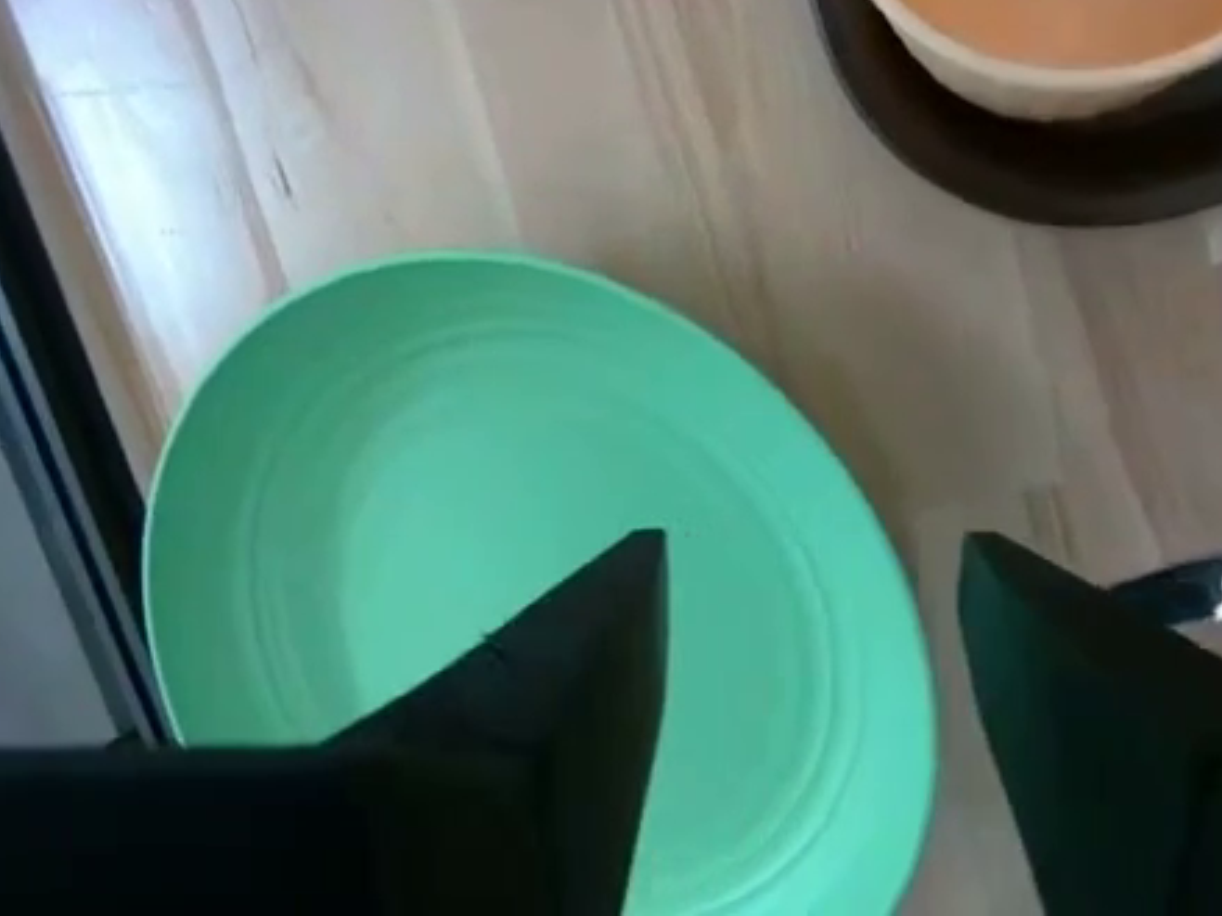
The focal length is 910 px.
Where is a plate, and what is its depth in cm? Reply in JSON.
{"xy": [471, 413], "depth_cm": 27.8}
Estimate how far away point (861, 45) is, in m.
0.210
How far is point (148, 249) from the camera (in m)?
0.306
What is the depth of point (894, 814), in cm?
23.5
